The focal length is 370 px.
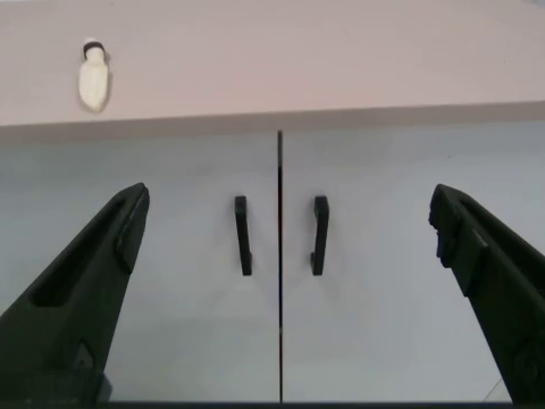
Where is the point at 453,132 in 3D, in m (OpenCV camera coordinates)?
(0.164, -0.065, 0.338)

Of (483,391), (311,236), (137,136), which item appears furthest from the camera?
(483,391)

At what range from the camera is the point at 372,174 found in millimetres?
361

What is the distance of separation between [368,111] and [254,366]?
0.508 meters

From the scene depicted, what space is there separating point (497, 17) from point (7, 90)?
0.541 m

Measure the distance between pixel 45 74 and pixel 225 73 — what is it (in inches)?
6.72

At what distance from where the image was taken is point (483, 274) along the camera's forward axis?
0.323ft

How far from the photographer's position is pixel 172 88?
325 mm

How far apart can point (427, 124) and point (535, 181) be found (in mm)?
145

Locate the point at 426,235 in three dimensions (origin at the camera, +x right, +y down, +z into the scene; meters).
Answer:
(0.174, 0.035, 0.423)

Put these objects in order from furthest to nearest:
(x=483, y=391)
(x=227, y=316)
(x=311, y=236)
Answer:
1. (x=483, y=391)
2. (x=227, y=316)
3. (x=311, y=236)

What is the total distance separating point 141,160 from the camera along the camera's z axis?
0.352m

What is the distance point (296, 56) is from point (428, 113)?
0.141 metres

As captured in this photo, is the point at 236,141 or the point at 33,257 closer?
the point at 236,141

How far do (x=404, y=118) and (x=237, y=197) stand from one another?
0.174 meters

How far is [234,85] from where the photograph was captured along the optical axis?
32.4 cm

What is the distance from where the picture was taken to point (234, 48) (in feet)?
1.275

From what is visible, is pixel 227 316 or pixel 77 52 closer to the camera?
pixel 77 52

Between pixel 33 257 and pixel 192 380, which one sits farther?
pixel 192 380

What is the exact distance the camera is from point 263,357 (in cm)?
63.3

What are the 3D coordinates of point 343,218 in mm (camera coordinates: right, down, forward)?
(76, 15, 399)

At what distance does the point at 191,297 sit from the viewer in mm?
507

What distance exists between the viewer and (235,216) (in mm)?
376
